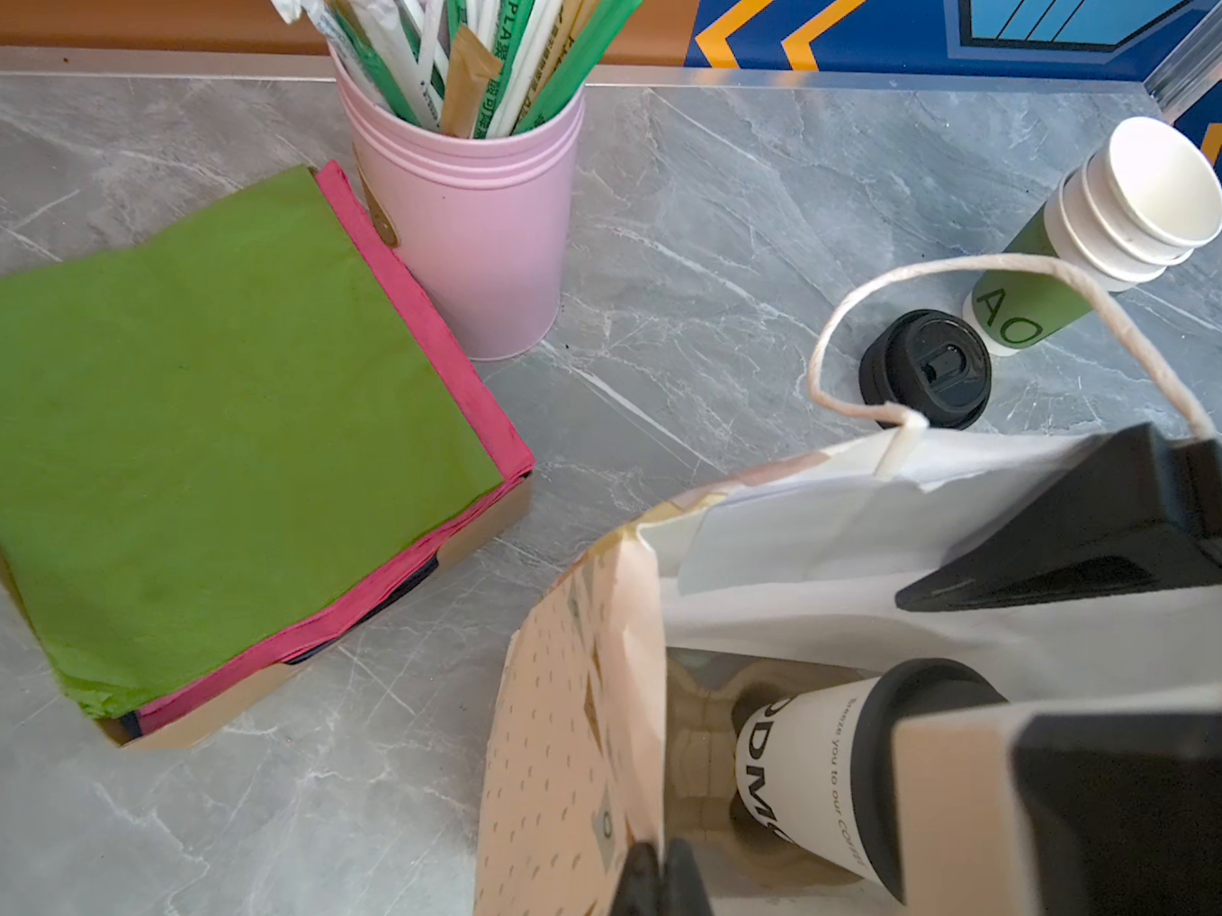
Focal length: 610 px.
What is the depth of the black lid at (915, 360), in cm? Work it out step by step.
Physical size: about 8.8 cm
Edge pixels: (870, 345), (989, 386)
Size in pixels = sqrt((989 - 870)^2 + (386 - 345)^2) = 126 px
Distance = focal length * physical size / size in pixels = 610 * 8.8 / 126 = 42.6 cm
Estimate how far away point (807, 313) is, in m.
0.46
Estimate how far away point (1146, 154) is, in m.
0.38
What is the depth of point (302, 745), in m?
0.31
